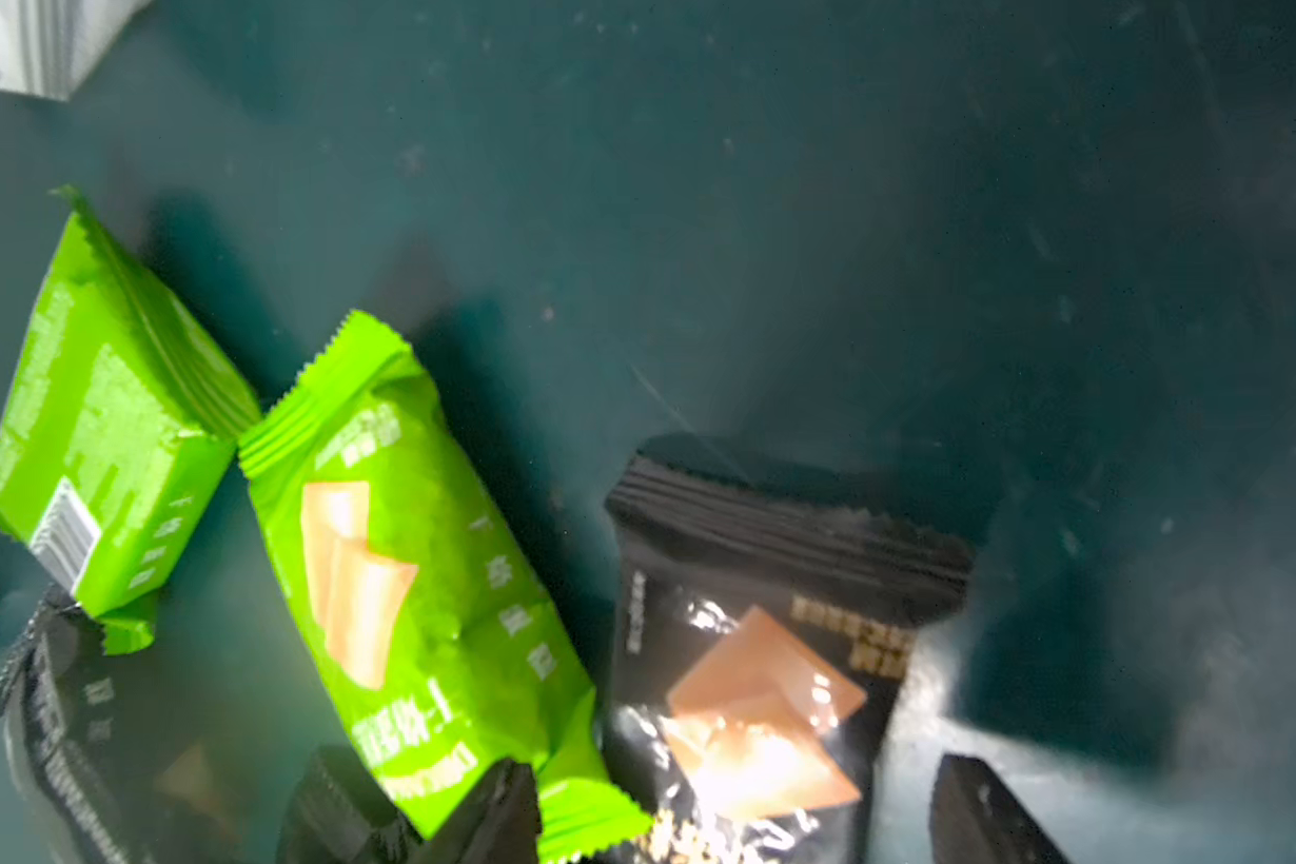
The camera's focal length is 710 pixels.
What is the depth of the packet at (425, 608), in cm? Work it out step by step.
Actual size ≈ 3.5 cm
Edge pixels: (315, 662), (525, 560)
Size in the image = sqrt((525 - 315)^2 + (662 - 560)^2) = 233 px
Depth = focal length * actual size / size in the image = 710 * 3.5 / 233 = 10.7 cm
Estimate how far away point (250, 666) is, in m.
0.16
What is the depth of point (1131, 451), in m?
0.09
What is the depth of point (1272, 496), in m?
0.09
